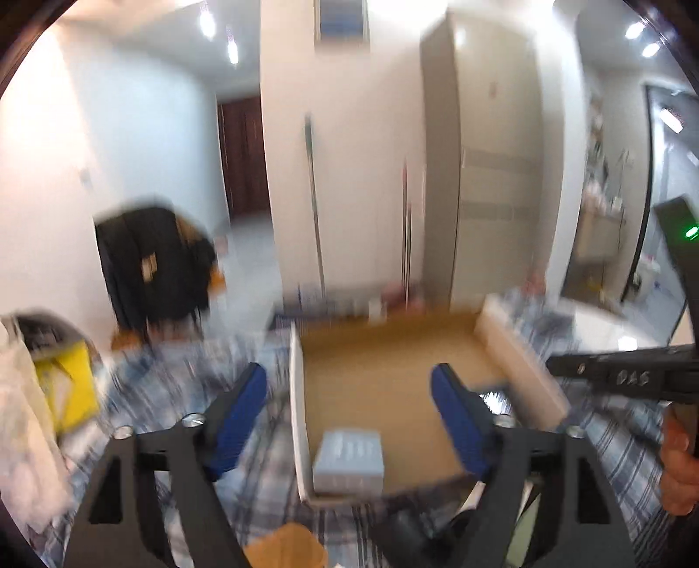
From this vantage point, how far off is the grey-blue carton @ 347,459 (metres)? Digits only.

0.163

Please compute the straight-line distance between the grey-blue carton @ 347,459 and the point at 429,434. Answer in metres. Digits only.

0.092

Depth to the point at 452,460, please. Answer in metres. Digits only.

0.186

Work out how far the point at 236,169 is from the point at 452,460. Answer in metres. Digits only.

4.398

What depth would a depth sensor at the camera report for the point at 295,225 (metres)? Digits only.

1.560

